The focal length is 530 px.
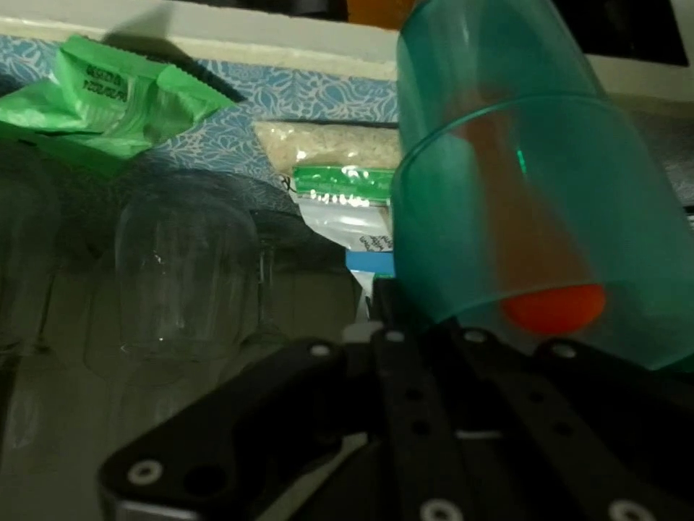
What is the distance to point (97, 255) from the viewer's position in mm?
411

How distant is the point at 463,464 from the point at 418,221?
0.289 feet

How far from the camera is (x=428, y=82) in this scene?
0.180 metres

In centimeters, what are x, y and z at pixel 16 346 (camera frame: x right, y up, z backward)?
(-25.8, -6.7, -39.4)

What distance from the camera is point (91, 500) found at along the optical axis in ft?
0.245

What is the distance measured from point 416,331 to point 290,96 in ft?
0.529

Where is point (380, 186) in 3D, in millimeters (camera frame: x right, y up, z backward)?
(18, 40, -291)

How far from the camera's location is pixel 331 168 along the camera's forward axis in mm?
287

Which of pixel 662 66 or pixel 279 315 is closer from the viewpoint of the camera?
pixel 662 66

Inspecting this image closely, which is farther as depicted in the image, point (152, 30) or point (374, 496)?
point (152, 30)

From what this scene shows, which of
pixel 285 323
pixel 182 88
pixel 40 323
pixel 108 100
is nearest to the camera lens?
pixel 108 100

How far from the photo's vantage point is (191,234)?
31.5 cm

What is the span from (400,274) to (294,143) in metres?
0.140

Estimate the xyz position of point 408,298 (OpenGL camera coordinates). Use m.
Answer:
(0.018, -0.011, -0.156)

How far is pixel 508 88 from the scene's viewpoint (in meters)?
0.160

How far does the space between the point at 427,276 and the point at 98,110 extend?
15.7cm

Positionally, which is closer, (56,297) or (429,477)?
(429,477)

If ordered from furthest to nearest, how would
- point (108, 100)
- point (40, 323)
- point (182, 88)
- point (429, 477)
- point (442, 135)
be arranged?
point (40, 323) → point (182, 88) → point (108, 100) → point (442, 135) → point (429, 477)

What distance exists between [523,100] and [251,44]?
12.9cm

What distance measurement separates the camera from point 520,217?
0.139 meters

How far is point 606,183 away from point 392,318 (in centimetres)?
6.4

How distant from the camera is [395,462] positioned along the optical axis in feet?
0.263

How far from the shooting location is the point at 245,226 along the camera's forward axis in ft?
1.086
